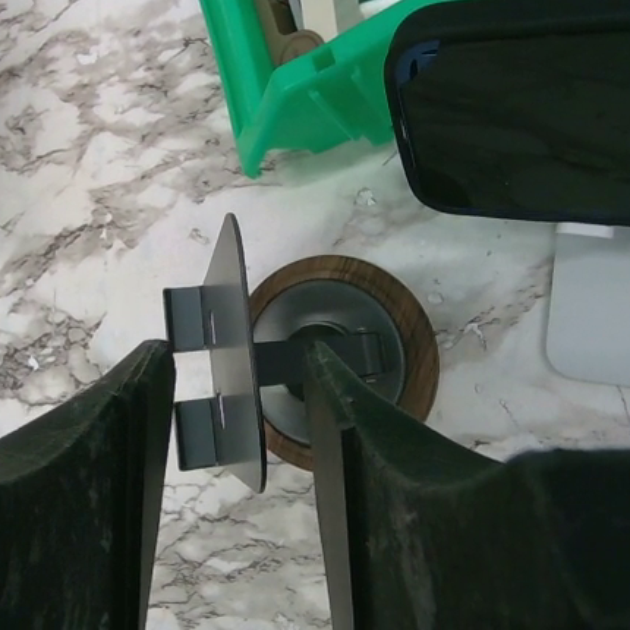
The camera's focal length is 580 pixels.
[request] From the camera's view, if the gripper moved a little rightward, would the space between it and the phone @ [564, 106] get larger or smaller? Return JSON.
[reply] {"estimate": "smaller"}
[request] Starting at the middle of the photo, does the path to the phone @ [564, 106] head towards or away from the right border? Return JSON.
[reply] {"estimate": "towards"}
